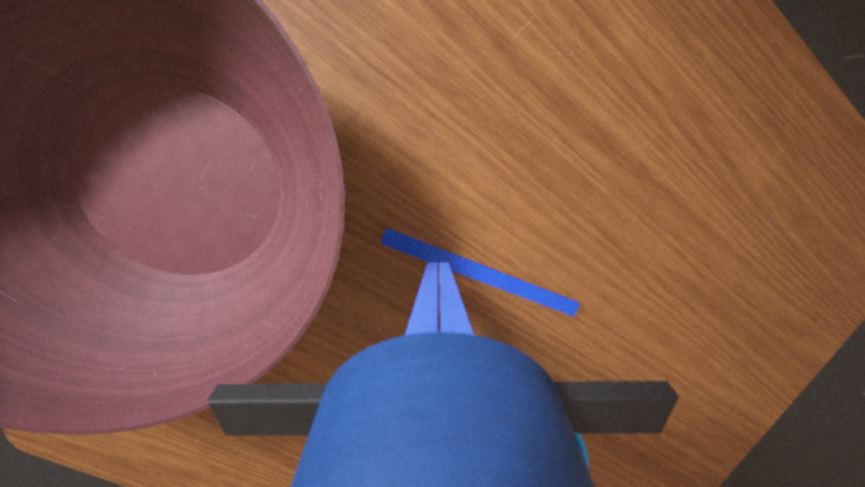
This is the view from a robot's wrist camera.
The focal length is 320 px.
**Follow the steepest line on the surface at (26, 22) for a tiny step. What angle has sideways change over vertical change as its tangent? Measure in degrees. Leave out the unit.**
38

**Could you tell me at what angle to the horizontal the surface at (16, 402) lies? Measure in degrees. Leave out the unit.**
81

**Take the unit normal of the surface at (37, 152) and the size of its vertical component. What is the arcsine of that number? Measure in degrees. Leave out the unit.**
48

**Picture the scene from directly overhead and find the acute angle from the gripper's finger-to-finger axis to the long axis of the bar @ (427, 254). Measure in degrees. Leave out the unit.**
24

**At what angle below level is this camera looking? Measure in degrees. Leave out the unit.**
75

